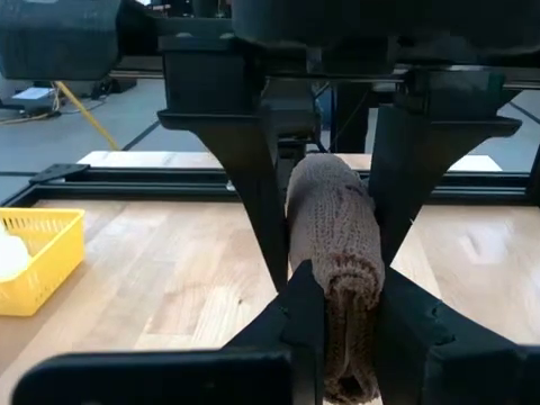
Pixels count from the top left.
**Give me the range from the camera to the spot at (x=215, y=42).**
roughly 108 millimetres

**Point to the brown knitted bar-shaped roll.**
(x=333, y=243)

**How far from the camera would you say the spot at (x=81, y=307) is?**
roughly 383 millimetres

